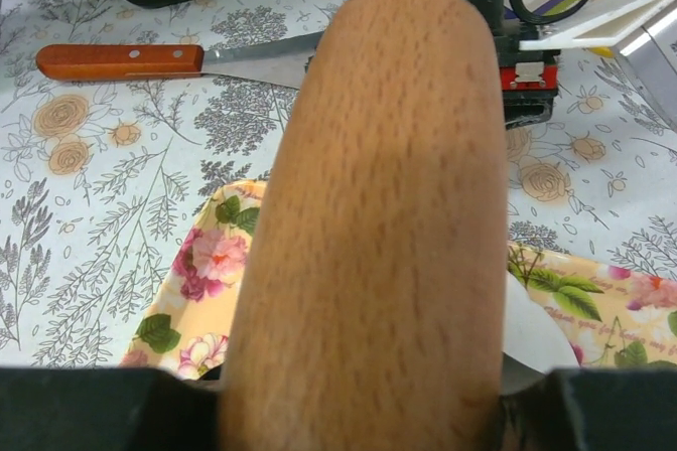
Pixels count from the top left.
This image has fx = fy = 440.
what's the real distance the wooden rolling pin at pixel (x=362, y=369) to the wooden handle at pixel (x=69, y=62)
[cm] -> 36 cm
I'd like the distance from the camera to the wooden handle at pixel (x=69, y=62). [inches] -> 12 in
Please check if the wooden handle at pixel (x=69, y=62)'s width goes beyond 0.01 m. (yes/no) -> Yes
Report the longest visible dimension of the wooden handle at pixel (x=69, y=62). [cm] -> 11 cm
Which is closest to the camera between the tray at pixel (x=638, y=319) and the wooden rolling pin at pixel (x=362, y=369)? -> The wooden rolling pin
